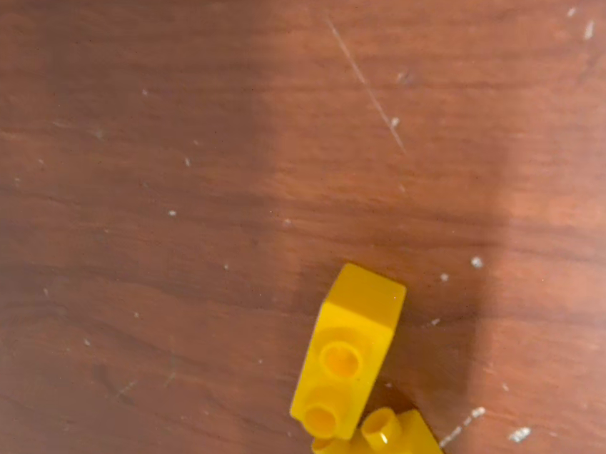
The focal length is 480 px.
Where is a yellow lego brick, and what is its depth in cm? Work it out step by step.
Location: (359, 315)
Edges: (311, 434), (376, 274)
Size in pixels = sqrt((376 - 311)**2 + (434 - 274)**2) = 173 px
Physical size ~ 3.9 cm
Distance = focal length * physical size / size in pixels = 480 * 3.9 / 173 = 10.8 cm
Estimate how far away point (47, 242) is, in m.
0.141
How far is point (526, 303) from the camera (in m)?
0.111
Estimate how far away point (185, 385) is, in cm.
15.3
